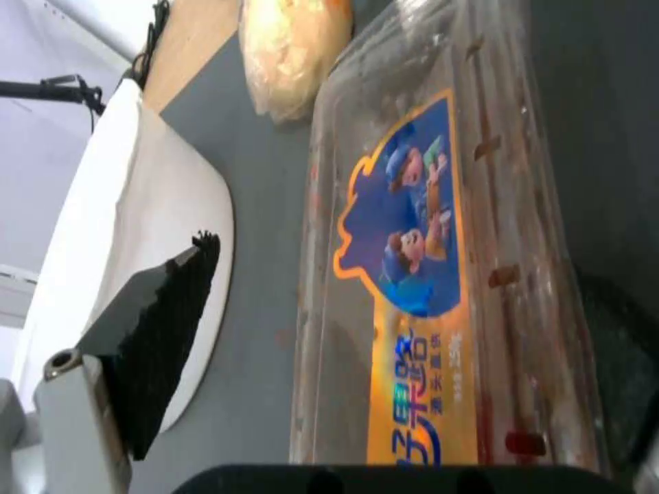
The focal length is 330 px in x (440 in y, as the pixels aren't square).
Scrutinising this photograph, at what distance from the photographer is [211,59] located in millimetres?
428

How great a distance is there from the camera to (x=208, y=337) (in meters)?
0.26

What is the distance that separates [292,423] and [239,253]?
0.12 meters

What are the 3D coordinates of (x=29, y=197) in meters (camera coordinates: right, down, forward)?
(-0.825, -0.100, 0.907)

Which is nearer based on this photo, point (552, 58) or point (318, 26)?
point (552, 58)

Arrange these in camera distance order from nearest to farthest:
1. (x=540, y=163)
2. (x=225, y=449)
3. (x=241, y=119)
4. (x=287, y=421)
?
(x=540, y=163) < (x=287, y=421) < (x=225, y=449) < (x=241, y=119)

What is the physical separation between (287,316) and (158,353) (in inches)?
5.31

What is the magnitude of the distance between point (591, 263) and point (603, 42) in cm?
7.0

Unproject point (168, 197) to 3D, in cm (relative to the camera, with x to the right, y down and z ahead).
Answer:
(-11.5, -2.6, 23.5)

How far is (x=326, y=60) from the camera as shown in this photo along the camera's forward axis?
0.725ft

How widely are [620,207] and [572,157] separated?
22 millimetres

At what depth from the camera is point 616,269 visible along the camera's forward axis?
116mm

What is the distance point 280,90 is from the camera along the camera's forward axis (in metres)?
0.23

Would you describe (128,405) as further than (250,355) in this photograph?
No

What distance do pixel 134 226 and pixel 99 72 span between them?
82.9 cm

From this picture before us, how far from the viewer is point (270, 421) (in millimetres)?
210

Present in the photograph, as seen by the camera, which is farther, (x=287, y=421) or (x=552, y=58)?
(x=287, y=421)

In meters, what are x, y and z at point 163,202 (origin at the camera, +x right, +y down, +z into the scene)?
(-0.116, -0.023, 0.230)

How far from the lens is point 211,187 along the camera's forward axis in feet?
0.92

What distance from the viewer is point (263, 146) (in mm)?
289

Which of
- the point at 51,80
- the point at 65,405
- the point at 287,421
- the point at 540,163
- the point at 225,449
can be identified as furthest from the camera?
the point at 51,80

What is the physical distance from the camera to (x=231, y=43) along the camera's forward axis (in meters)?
0.40

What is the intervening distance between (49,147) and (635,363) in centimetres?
123.2
